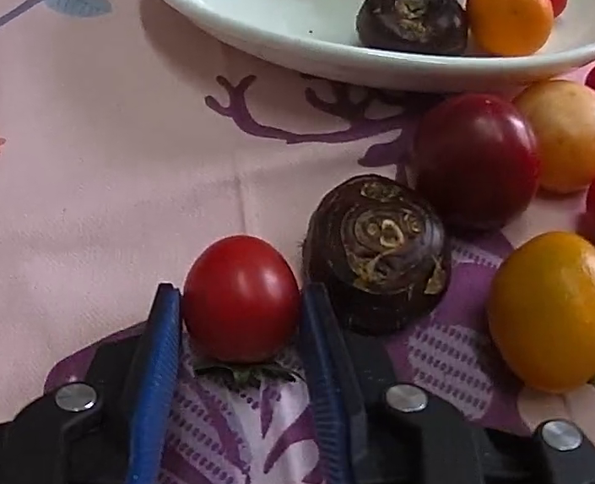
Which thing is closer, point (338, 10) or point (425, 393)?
point (425, 393)

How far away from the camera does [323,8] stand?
0.706 feet

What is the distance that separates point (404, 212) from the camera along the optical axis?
13.7 cm

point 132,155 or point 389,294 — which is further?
point 132,155

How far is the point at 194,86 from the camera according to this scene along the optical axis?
7.63 inches

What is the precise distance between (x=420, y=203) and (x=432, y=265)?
0.72 inches

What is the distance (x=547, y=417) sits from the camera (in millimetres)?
125

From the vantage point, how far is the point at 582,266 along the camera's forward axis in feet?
0.373

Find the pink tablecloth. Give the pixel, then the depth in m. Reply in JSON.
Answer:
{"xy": [9, 90], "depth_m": 0.197}

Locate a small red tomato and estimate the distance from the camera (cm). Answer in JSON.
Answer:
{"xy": [240, 297], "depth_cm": 11.7}

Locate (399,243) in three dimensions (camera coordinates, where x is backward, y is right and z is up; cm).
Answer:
(-13.2, 2.6, -0.1)

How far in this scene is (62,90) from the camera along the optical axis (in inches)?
7.69

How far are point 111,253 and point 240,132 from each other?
0.062m

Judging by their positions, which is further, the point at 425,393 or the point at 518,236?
the point at 518,236

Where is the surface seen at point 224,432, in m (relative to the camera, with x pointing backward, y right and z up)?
(-0.127, -0.018, -0.050)

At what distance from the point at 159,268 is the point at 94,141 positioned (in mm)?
62

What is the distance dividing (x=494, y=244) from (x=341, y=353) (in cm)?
8.2

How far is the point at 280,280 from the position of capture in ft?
0.402

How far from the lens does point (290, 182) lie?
0.542 ft

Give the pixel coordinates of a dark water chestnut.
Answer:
[377,257]
